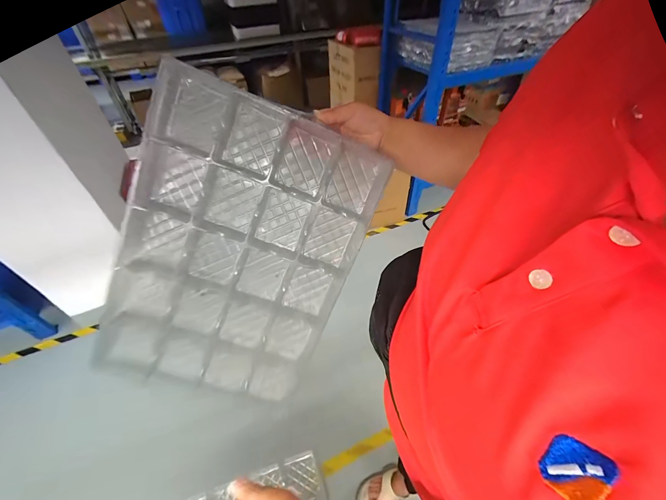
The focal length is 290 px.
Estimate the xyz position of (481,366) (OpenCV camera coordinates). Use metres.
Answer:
(0.093, 0.073, 0.179)

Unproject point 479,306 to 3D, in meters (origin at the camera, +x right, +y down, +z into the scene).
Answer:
(0.102, 0.039, 0.200)

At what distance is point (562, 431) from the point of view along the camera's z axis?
5.19 inches

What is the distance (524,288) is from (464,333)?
0.05 metres

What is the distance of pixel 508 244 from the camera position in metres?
0.20

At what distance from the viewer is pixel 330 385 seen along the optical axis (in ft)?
4.23

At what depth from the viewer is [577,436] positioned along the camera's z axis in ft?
0.42

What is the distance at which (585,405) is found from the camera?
0.13 metres

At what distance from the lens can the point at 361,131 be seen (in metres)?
0.39

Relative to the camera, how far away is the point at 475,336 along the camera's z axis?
19.3cm

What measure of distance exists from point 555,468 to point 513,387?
0.04 meters

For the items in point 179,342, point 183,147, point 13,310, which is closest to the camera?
point 183,147

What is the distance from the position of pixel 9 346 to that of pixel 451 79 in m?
2.47

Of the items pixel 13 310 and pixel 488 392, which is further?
pixel 13 310

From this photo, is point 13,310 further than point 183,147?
Yes

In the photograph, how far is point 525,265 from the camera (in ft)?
0.57

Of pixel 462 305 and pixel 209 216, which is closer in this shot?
pixel 462 305

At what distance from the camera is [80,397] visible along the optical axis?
1172 millimetres

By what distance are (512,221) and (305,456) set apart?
0.68 meters

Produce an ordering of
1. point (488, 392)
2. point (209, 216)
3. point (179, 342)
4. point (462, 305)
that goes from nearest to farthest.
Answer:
point (488, 392) → point (462, 305) → point (209, 216) → point (179, 342)

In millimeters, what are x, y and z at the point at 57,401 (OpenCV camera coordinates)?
(-1092, 601, 1130)

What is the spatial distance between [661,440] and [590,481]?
0.03 m

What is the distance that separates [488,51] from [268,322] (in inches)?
67.87
